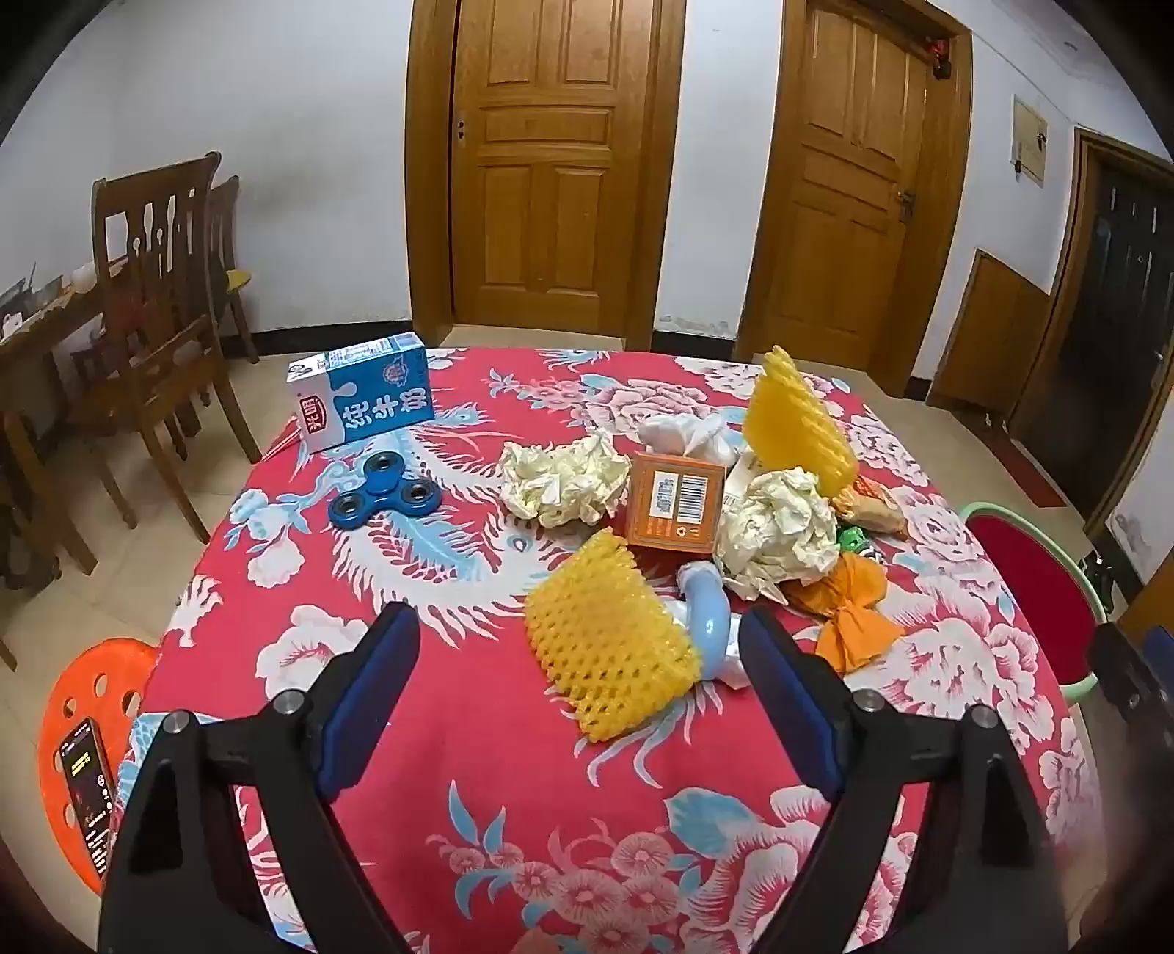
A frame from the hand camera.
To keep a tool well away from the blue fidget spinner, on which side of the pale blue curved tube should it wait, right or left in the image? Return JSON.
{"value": "right"}
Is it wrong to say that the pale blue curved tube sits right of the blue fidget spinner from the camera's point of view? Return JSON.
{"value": "no"}
